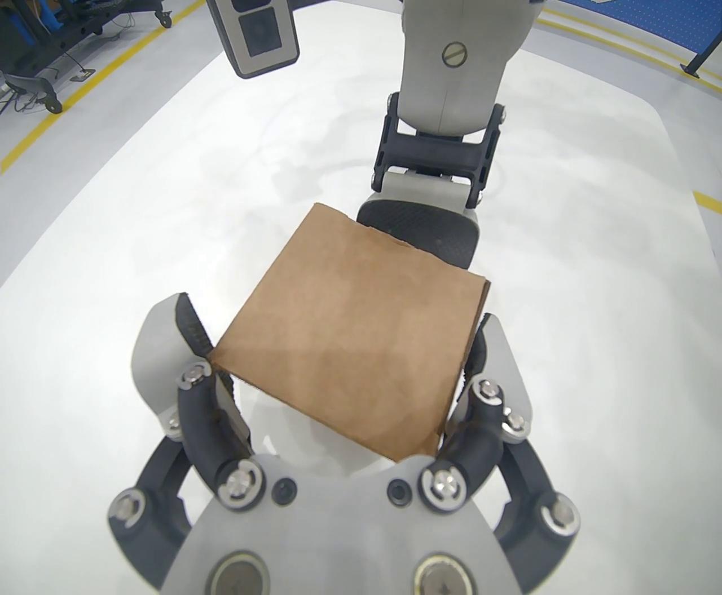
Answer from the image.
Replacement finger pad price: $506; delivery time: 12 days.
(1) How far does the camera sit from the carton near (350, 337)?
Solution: 9.4 centimeters
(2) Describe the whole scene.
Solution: A grey and black three-fingered gripper is positioned around a brown cardboard piece above a large white surface. Beyond it is a grey floor with yellow lines, with black wheeled equipment at the upper left and a blue area at the upper right.
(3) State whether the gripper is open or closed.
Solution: The gripper is partly open, with its fingers spread around an object.
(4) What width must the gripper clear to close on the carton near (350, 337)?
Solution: 8.0 centimeters
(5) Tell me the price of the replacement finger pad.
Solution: The replacement finger pad costs $506.
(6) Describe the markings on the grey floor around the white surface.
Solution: Yellow painted lines
